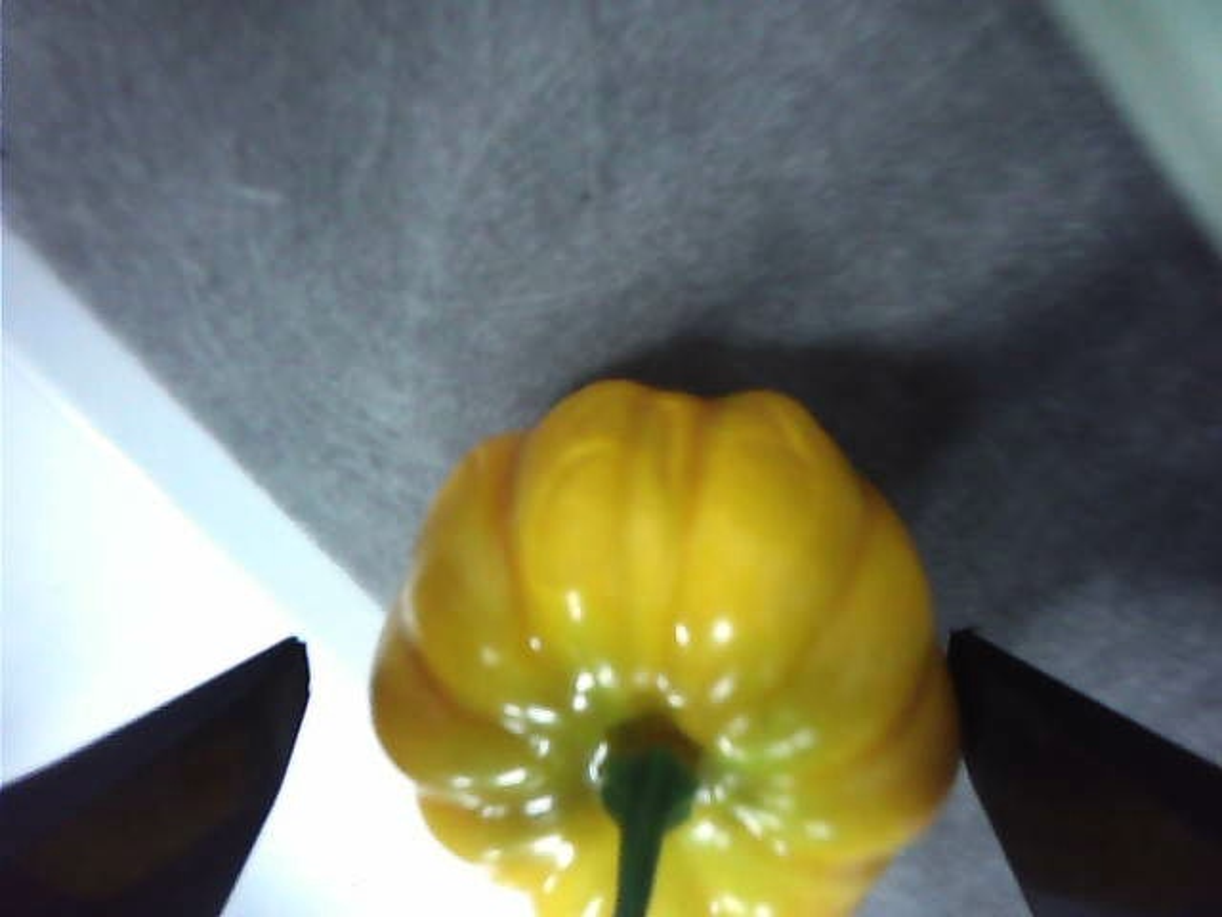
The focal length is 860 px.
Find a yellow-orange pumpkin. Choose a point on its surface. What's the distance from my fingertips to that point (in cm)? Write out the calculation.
Where the fingertips would meet: at (633, 662), depth ≈ 12.3 cm
Yellow-orange pumpkin: at (669, 629), depth ≈ 9.8 cm
Ahead = object depth − fingertip depth = 9.8 − 12.3 = -2.5 cm
Right of the fingertips ≈ 0.4 cm
Down from the fingertips ≈ -1.0 cm
Total distance = √(ahead² + right² + down²) = √((-2.5)² + 0.4² + (-1.0)²) = 2.7 cm
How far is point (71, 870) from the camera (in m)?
0.08
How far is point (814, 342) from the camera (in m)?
0.14
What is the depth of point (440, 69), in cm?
13.4
